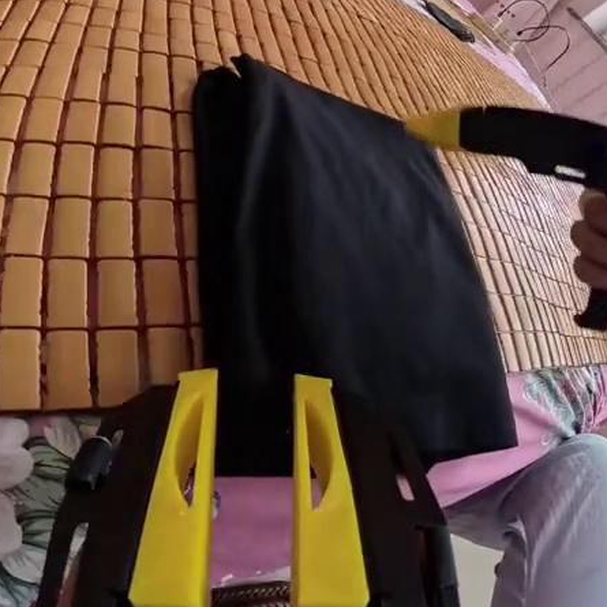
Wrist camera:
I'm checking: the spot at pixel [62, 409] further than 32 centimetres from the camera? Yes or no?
No
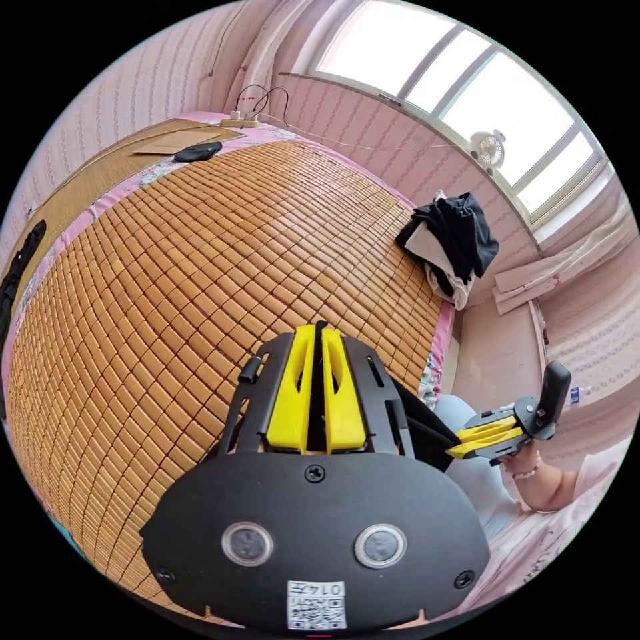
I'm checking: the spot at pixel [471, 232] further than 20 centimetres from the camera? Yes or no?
Yes
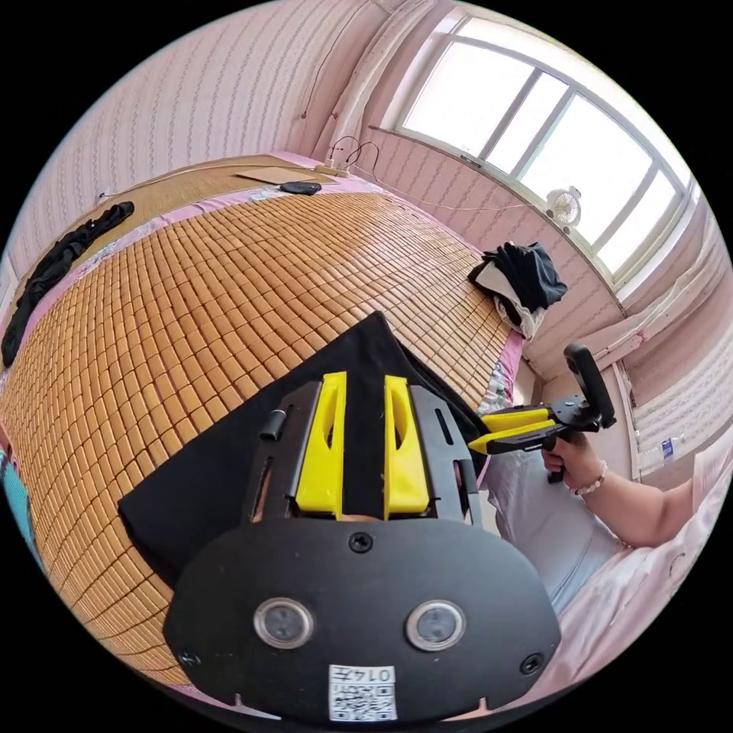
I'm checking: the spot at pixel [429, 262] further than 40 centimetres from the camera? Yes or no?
Yes
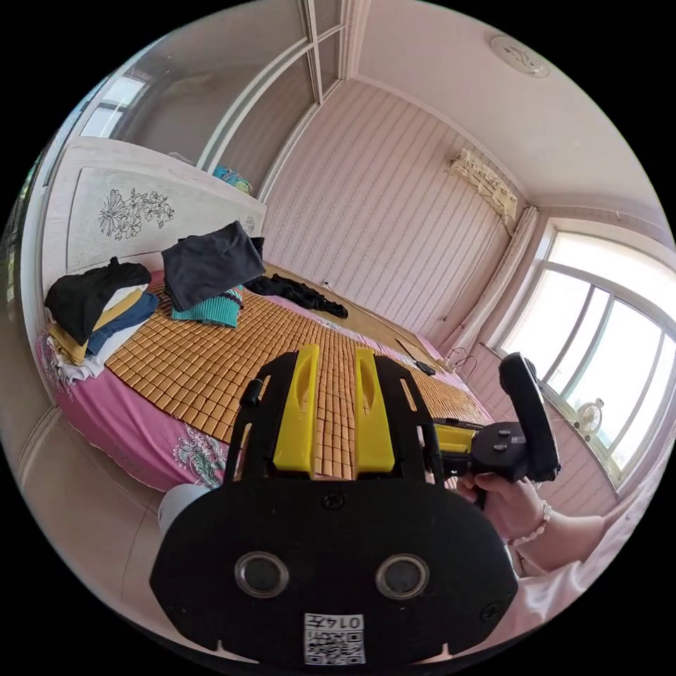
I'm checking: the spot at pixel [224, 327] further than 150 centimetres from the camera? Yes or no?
No
